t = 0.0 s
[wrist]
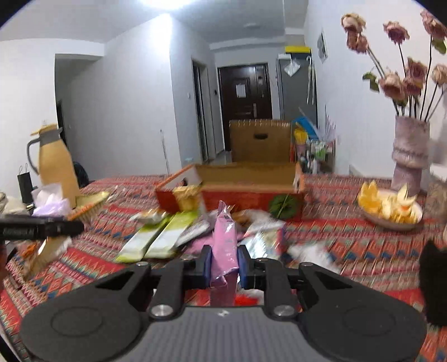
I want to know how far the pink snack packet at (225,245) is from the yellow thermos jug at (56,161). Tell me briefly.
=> ~0.683m
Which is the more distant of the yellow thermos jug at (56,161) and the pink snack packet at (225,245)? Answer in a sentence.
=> The more distant is the yellow thermos jug.
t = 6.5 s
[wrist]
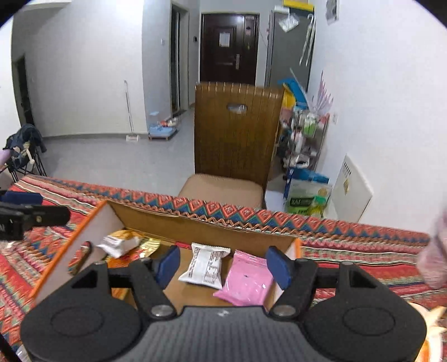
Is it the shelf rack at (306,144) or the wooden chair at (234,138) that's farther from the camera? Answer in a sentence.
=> I'd go with the shelf rack.
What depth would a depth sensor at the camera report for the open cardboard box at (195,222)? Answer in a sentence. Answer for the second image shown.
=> It's 0.301m away.
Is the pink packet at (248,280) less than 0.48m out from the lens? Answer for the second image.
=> yes
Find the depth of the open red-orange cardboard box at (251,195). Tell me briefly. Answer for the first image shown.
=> Somewhere near 0.396m.
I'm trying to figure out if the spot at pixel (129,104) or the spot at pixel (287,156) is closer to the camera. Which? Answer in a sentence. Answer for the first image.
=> The spot at pixel (287,156) sits closer.
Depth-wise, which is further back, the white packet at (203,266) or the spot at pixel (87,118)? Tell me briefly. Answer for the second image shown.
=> Farther: the spot at pixel (87,118)
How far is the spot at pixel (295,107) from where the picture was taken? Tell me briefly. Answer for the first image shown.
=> Depth: 2.636m.
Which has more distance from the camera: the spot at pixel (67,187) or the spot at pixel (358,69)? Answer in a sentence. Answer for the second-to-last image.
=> I think the spot at pixel (358,69).
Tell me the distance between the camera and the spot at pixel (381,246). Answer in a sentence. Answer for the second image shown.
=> The camera is 0.340m from the spot at pixel (381,246).
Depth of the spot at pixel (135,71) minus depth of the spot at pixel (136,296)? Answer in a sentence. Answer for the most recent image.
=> It's 1.888m farther away.
